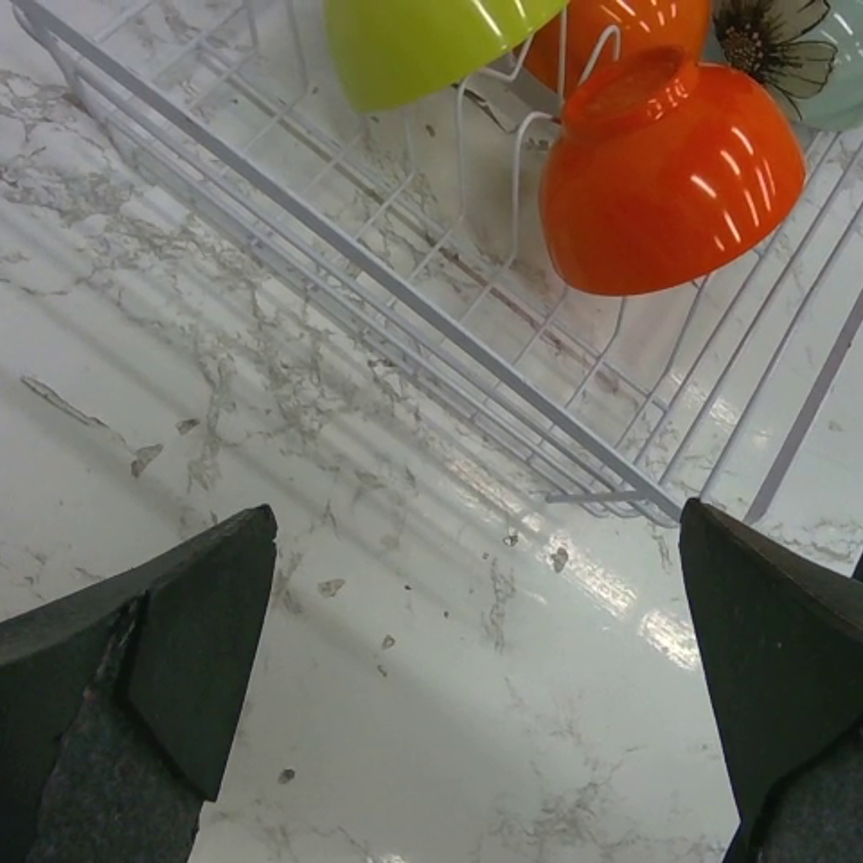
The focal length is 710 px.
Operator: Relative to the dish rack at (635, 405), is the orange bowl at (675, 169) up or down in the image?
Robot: Up
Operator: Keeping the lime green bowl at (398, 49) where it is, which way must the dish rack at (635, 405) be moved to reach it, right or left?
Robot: Left
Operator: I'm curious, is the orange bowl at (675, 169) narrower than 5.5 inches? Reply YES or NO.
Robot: YES
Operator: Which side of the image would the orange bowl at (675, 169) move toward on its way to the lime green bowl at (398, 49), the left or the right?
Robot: Left
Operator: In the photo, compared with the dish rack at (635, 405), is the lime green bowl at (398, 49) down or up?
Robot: Up
